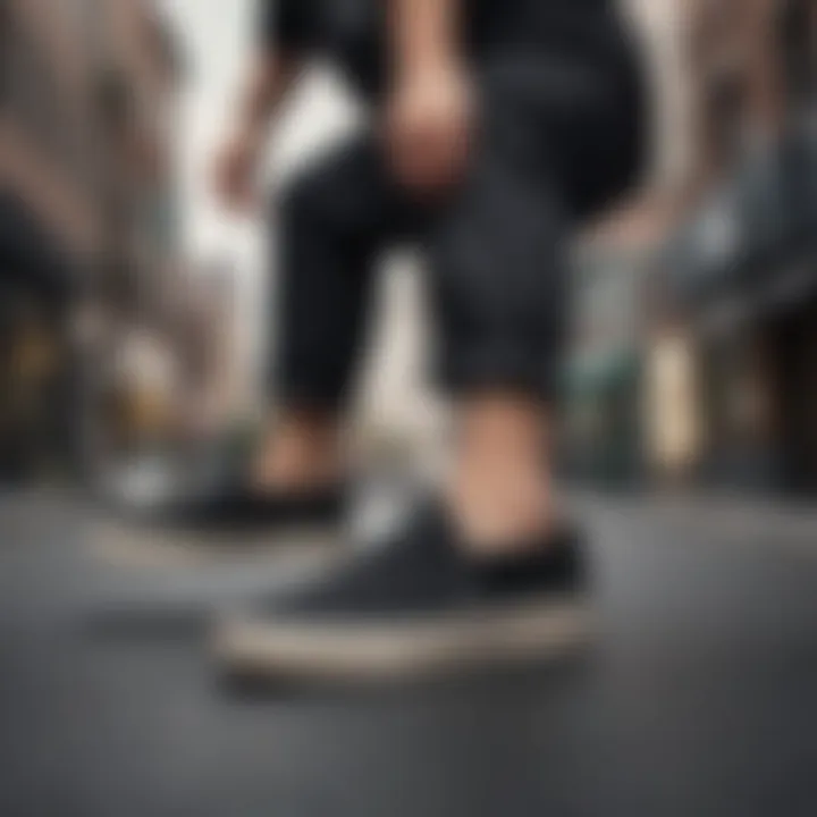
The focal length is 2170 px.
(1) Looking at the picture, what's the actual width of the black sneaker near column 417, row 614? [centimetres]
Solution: 10
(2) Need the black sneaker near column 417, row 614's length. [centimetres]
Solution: 27
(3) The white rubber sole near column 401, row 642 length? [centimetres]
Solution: 27
